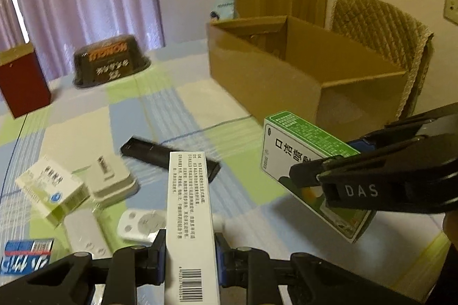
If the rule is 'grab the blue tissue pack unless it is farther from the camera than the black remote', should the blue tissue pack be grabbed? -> yes
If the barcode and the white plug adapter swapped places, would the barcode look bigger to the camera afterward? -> no
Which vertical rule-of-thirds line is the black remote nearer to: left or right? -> left
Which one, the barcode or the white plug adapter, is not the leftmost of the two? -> the barcode
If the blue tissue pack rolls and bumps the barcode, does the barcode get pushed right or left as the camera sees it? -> right
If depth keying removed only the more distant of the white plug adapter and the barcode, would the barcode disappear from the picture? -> no
